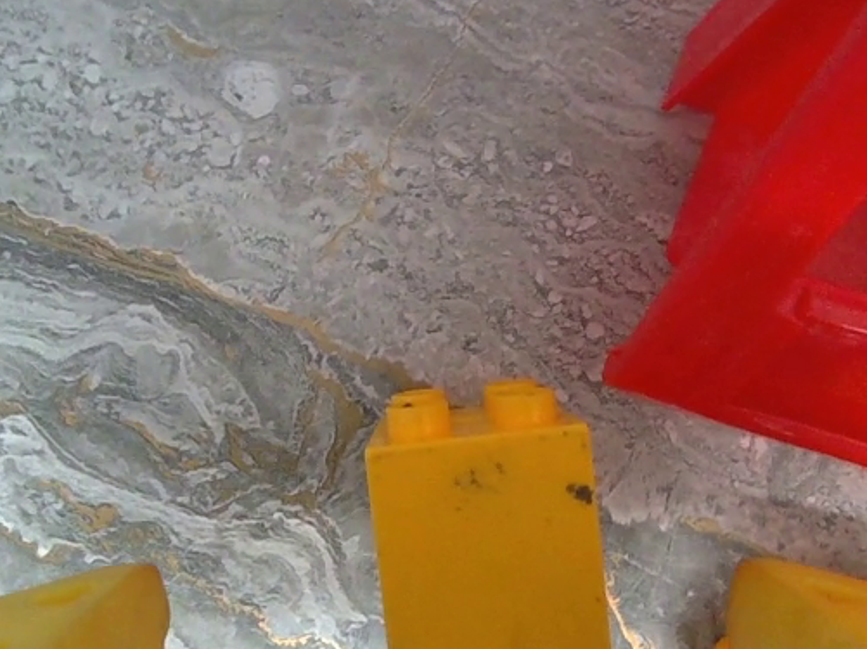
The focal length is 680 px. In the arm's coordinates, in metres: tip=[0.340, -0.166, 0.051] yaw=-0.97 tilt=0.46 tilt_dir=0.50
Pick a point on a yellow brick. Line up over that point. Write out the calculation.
Yellow brick: at (487, 563)
Spot straight below the gripper: (442, 595)
Offset right in the image ≈ 0.006 m
Offset up in the image ≈ 0.005 m
Image right, in the arm's axes = (cos(yaw), sin(yaw)) = (cos(-0.97), sin(-0.97)) = (0.565, -0.825)
Image up, in the arm's axes = (-sin(yaw), cos(yaw)) = (0.825, 0.565)
Move = offset right × image right + offset up × image up = 0.006 × (0.565, -0.825) + 0.005 × (0.825, 0.565) = (0.008, -0.002) m
Goal = tip + move = (0.340, -0.166) + (0.008, -0.002) = (0.348, -0.168) m
Length of the move = √(0.008² + (-0.002)²) = 0.008 m
Lined up to begin with (within 0.02 m)? 0.008 < 0.02, so yes
